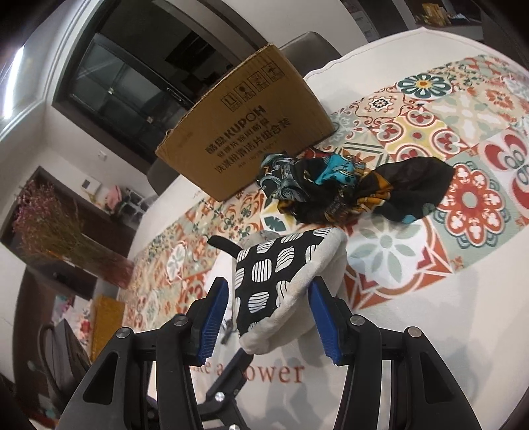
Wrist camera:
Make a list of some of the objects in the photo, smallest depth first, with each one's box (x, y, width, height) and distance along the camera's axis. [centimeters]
1. dark patterned scarf: [257, 154, 197, 71]; 16.1 cm
2. brown cardboard box: [156, 45, 178, 156]; 22.3 cm
3. dark chair: [147, 158, 33, 38]; 79.7 cm

